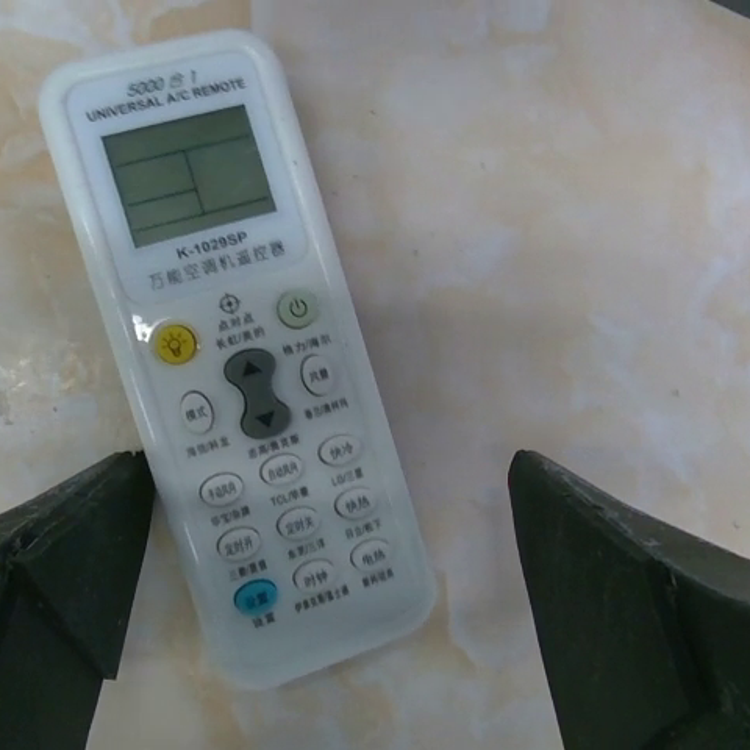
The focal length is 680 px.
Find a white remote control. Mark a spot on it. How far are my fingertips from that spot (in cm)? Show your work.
Where the fingertips would meet: pixel (324, 473), depth ≈ 14.9 cm
White remote control: pixel (242, 360), depth ≈ 13.3 cm
Ahead = object depth - fingertip depth = 13.3 - 14.9 = -1.6 cm
Right of the fingertips ≈ -1.6 cm
Down from the fingertips ≈ -2.4 cm
Total distance = √(ahead² + right² + down²) = √((-1.6)² + (-1.6)² + (-2.4)²) = 3.3 cm
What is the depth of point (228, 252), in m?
0.134
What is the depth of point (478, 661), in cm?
16.9
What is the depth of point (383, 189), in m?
0.164
